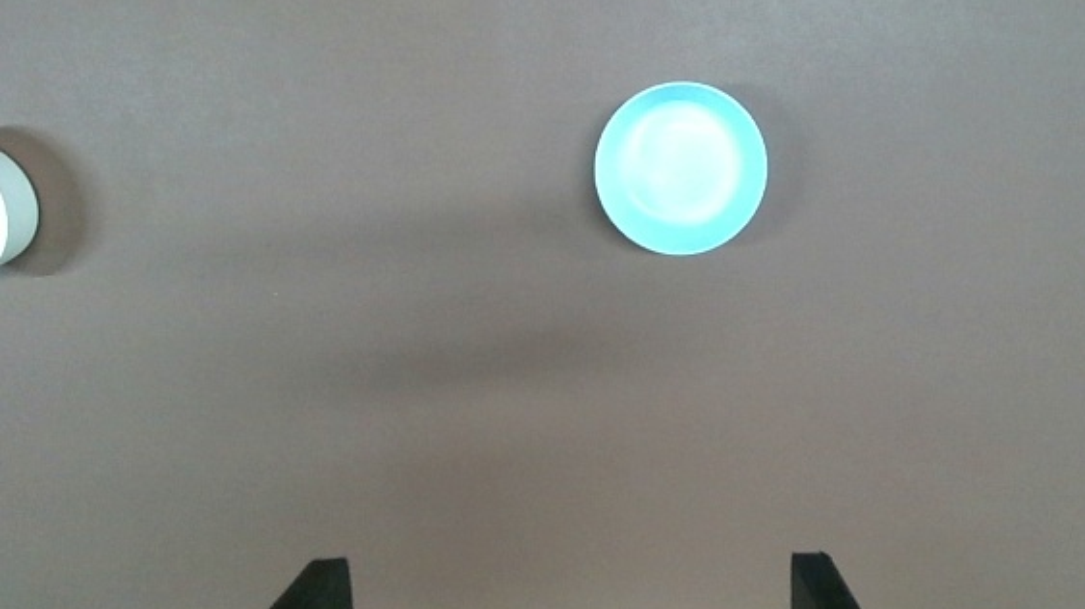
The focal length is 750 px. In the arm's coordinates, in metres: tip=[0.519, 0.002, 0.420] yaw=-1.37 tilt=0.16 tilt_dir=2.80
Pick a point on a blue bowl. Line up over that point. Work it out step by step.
Blue bowl: pixel (683, 153)
Where the gripper would land: (645, 240)
Gap right in the image ≈ 0.028 m
Gap up in the image ≈ 0.063 m
Image right, in the arm's axes = (cos(yaw), sin(yaw)) = (cos(-1.37), sin(-1.37)) = (0.199, -0.980)
Image up, in the arm's axes = (-sin(yaw), cos(yaw)) = (0.980, 0.199)
Move = gap right · image right + gap up · image up = 0.028 · (0.199, -0.980) + 0.063 · (0.980, 0.199) = (0.067, -0.015) m
Goal = tip + move = (0.519, 0.002) + (0.067, -0.015) = (0.586, -0.013) m
Distance to move = √(0.067² + (-0.015)²) = 0.069 m
Lined up to begin with (within 0.02 m)? 0.069 ≥ 0.02, so no
